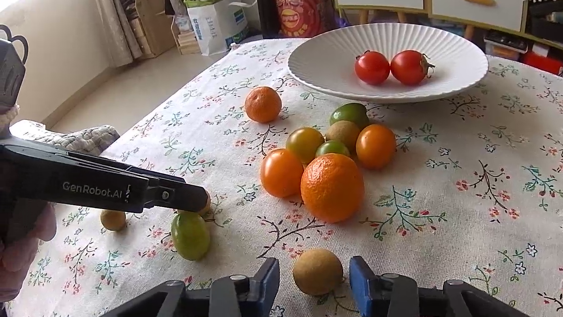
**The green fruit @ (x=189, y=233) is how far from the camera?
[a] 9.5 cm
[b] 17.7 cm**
[b]

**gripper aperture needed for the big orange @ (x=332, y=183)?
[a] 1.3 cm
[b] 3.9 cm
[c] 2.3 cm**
[b]

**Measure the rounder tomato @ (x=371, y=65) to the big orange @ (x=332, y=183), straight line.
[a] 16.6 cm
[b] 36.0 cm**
[a]

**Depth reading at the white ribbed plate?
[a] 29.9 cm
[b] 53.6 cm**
[a]

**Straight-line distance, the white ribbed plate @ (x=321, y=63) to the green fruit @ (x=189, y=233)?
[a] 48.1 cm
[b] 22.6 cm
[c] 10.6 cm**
[b]

